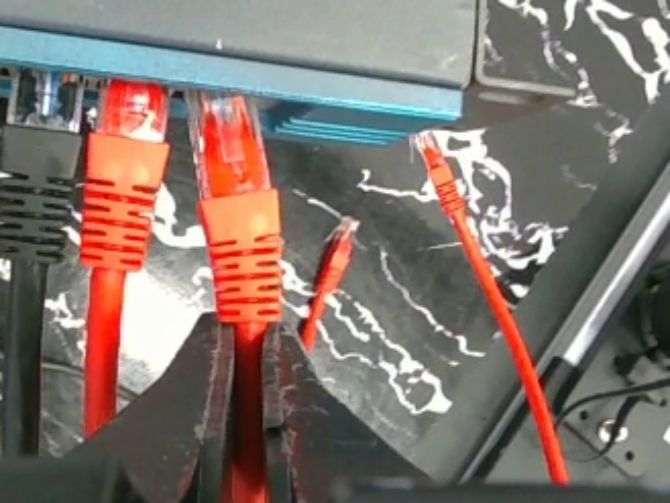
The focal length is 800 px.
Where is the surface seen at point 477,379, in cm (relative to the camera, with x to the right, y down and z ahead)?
(8.3, 7.6, 48.1)

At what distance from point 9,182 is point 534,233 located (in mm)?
412

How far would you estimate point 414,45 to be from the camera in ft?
0.43

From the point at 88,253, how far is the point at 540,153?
1.357 feet

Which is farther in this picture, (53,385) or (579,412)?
(579,412)

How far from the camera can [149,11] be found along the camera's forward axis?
0.389 ft

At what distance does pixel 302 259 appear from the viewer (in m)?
0.45

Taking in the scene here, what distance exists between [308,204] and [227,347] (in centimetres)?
32.7

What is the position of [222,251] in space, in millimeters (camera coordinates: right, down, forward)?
(-19, 0, 133)

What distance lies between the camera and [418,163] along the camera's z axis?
1.555 ft

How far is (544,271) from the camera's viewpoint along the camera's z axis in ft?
1.65

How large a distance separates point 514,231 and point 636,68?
145 mm

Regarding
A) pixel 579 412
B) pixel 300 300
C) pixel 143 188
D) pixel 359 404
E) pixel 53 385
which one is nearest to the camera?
pixel 359 404

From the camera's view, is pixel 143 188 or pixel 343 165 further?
pixel 343 165

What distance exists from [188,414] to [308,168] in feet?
1.18

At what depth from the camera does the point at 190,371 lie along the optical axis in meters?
0.11

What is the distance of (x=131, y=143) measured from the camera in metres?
0.13

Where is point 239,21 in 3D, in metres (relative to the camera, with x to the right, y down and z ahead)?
(-0.015, -0.036, 0.123)

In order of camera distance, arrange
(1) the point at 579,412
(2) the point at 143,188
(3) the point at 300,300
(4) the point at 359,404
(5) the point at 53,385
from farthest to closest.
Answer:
1. (1) the point at 579,412
2. (3) the point at 300,300
3. (5) the point at 53,385
4. (2) the point at 143,188
5. (4) the point at 359,404

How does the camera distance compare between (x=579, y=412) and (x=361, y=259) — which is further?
(x=579, y=412)

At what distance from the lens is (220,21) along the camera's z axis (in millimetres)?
122

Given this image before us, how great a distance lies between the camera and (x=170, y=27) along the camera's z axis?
12.0 cm
